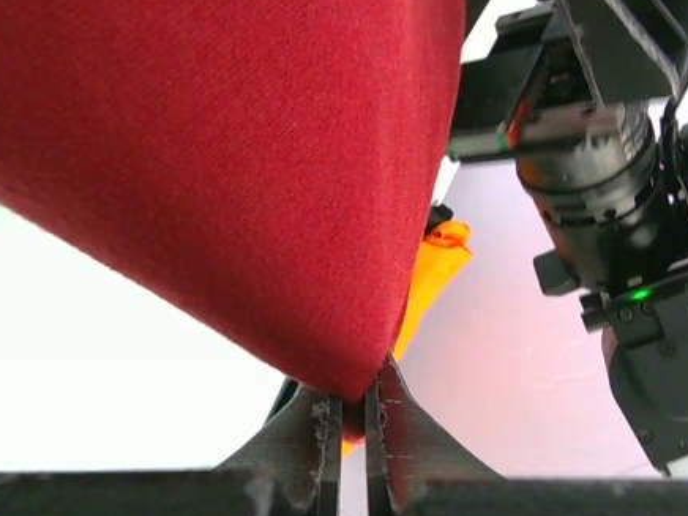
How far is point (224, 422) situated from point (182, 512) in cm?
31.5

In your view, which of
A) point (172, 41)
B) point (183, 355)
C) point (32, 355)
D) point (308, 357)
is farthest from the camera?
point (183, 355)

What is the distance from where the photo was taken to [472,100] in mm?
240

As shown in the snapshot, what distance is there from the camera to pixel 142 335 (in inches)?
8.45

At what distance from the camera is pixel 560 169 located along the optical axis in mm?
248

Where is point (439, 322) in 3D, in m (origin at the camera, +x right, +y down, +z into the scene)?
(0.104, 0.070, 0.672)

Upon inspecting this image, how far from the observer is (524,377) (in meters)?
0.645

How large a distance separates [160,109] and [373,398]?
59 millimetres

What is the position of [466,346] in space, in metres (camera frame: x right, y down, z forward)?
(0.132, 0.095, 0.663)

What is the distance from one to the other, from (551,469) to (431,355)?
174 mm

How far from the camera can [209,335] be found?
0.870 ft

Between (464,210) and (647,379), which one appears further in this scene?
(464,210)

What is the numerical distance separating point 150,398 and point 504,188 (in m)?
0.488

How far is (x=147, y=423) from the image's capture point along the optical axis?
25.0 cm

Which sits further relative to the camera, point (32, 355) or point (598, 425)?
point (598, 425)

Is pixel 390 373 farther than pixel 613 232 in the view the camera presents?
No

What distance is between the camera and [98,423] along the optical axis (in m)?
0.215

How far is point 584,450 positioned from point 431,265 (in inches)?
11.87

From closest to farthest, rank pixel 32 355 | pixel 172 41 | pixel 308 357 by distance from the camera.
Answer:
pixel 172 41, pixel 308 357, pixel 32 355

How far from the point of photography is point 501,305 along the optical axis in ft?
2.134

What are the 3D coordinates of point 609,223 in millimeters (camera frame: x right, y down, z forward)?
(115, -15, 264)

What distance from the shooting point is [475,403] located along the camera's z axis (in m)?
0.663
